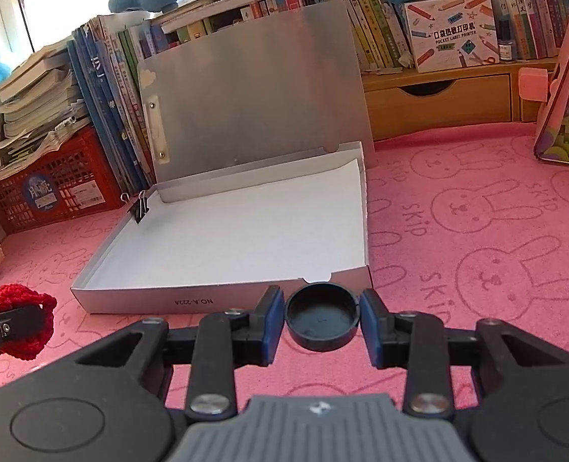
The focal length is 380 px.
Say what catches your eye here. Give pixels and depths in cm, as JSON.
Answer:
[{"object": "round black cap", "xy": [322, 315], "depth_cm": 14.6}]

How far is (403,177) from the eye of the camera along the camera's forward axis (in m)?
0.413

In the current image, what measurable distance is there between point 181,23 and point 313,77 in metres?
0.211

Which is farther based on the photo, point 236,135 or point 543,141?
point 236,135

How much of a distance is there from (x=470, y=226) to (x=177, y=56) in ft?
1.447

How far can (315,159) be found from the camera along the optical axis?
1.501 ft

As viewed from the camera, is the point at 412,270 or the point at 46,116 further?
the point at 46,116

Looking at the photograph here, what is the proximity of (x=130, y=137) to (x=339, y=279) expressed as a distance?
1.422ft

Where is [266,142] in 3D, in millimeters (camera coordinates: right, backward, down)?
(-25, -495, -118)

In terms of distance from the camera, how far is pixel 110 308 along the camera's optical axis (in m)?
0.344

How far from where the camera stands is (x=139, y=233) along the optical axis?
46.7cm

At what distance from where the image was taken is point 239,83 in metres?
0.478

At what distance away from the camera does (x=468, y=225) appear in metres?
0.314

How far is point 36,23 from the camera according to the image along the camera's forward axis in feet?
2.192

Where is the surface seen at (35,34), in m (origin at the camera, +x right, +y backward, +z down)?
(-0.635, -0.684, -0.464)

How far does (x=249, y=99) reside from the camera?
1.581 ft

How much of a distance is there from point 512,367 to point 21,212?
2.755ft

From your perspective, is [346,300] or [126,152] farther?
[126,152]
